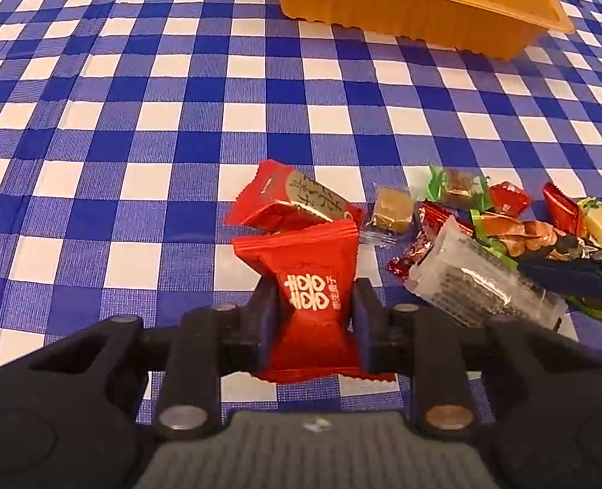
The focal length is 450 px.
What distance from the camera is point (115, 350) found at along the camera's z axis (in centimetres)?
8.2

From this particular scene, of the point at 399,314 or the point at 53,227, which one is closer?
the point at 399,314

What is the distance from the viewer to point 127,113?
0.28m

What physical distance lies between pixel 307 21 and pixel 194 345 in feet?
1.10

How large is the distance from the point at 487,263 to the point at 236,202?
5.01 inches

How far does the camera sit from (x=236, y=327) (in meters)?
0.10

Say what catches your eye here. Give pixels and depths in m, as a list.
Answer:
- small yellow sweet (599,221): 0.252 m
- blue-and-white checked tablecloth (97,47): 0.307 m
- red snack packet (307,304): 0.145 m
- empty orange plastic tray (408,2): 0.305 m
- small tan candy (393,209): 0.243 m
- red-and-gold packet (296,203): 0.209 m

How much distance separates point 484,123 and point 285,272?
23.3 centimetres

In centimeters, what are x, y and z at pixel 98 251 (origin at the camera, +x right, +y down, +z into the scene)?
(-10.6, 0.6, 22.2)

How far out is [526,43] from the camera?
0.32 metres

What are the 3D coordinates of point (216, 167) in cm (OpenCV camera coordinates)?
(-5.0, -4.5, 26.1)

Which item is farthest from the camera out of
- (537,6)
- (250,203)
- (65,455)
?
(537,6)

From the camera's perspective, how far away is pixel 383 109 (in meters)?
0.30

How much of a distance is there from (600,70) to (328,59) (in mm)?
304

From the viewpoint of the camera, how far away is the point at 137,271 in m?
0.22

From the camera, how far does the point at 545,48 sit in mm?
380

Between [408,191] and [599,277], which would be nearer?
[599,277]

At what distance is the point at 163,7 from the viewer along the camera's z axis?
0.34 meters
